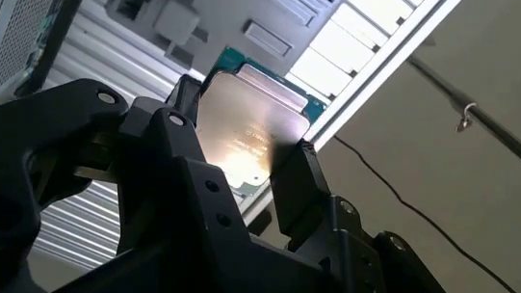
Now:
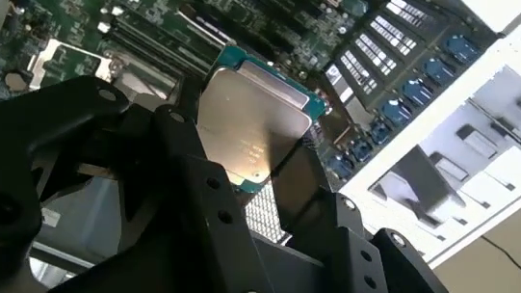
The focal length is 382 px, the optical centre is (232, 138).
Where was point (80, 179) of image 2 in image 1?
on the gripper
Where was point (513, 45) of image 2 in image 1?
out of view
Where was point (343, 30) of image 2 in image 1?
out of view
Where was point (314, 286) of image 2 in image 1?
on the gripper
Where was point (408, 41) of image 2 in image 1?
out of view
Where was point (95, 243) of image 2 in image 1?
out of view
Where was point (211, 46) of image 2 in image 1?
out of view
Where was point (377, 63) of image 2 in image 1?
out of view
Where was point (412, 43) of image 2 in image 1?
out of view
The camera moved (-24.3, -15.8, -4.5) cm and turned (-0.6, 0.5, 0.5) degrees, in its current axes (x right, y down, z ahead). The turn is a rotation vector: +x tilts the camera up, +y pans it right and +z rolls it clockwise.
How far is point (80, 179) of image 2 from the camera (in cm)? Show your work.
Match in image 1: it moves with the camera, so can't triangulate
Depth ≈ 10.2 cm
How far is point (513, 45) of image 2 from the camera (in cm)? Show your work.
Match in image 1: out of view, so can't triangulate
Depth ≈ 23.1 cm
